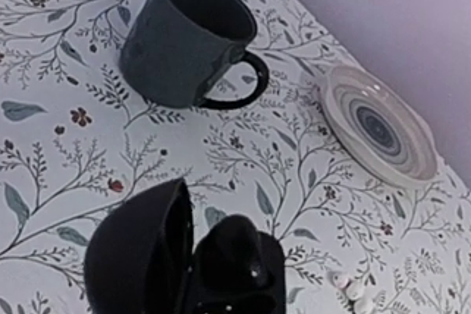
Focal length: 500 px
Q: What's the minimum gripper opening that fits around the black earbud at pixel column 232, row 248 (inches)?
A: roughly 0.5 inches
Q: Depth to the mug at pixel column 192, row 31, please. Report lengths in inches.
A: Around 14.0 inches.
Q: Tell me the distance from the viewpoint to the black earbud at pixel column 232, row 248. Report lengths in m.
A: Depth: 0.099 metres.
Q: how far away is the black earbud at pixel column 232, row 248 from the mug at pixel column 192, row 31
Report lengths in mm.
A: Estimated: 273 millimetres.
